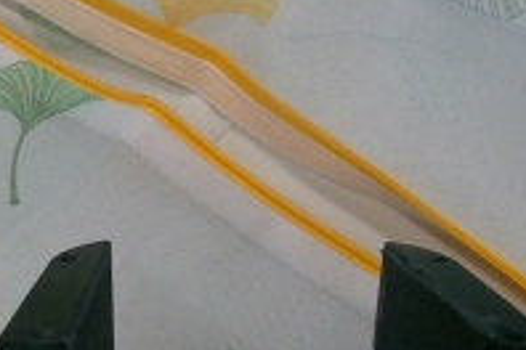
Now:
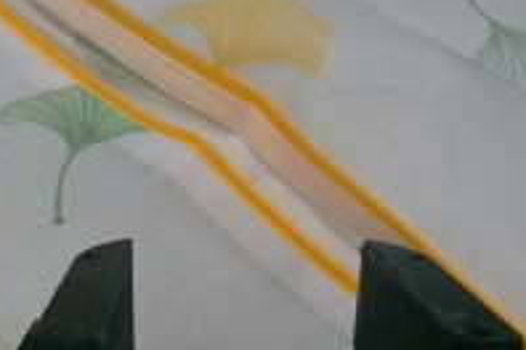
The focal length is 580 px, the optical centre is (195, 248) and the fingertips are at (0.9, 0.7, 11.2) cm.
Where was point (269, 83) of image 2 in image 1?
[223, 36]
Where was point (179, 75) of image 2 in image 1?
[129, 38]
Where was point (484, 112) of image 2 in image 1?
[450, 41]
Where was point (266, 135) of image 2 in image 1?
[226, 91]
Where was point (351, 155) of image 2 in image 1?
[314, 101]
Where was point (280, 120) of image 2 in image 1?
[238, 74]
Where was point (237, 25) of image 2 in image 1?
out of view
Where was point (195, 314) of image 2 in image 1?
[164, 281]
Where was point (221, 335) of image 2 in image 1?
[194, 300]
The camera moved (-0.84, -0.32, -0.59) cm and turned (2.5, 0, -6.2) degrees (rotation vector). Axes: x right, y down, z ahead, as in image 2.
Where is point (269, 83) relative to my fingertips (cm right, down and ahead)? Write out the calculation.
In image 1: (223, 36)
Lens distortion: small
Without the rotation = (223, 36) rotated by (-2.5, 0, 6.2) degrees = (244, 68)
Disparity in x = 244 − 269 = -25 px
Pixels from centre = 244 − 195 = 49 px
Depth = (focal length × move right − pixels from centre × move ahead) / disparity = (580 × (-0.84) − 49 × (-0.59)) / (-25) = (-487.2 − (-28.91)) / (-25) = -458.29 / (-25) = 18.3 cm
Right of the camera = (x − centre x) × depth / focal length = (269 − 195) × 18.3 / 580 = 2.3 cm
Down from the camera = (y − centre y) × depth / focal length = (83 − 248) × 18.3 / 580 = -5.2 cm
From the fingertips = (right, down, depth) − fingertips = (2.3, -5.2, 18.3) − (0.9, 0.7, 11.2) = (1.4, -5.9, 7.1) cm
If I closed now, would that point be between the fingertips? no
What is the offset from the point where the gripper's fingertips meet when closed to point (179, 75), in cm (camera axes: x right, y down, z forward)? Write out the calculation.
In image 1: (129, 38)
Lens distortion: small
Without the rotation = (129, 38) rotated by (-2.5, 0, 6.2) degrees = (151, 60)
Disparity in x = 151 − 179 = -28 px
Pixels from centre = 151 − 195 = -44 px
Depth = (focal length × move right − pixels from centre × move ahead) / disparity = (580 × (-0.84) − (-44) × (-0.59)) / (-28) = (-487.2 − 25.96) / (-28) = -513.16 / (-28) = 18.3 cm
Right of the camera = (x − centre x) × depth / focal length = (179 − 195) × 18.3 / 580 = -0.5 cm
Down from the camera = (y − centre y) × depth / focal length = (75 − 248) × 18.3 / 580 = -5.5 cm
From the fingertips = (right, down, depth) − fingertips = (-0.5, -5.5, 18.3) − (0.9, 0.7, 11.2) = (-1.4, -6.2, 7.1) cm
If I closed now, would that point be between the fingertips? no
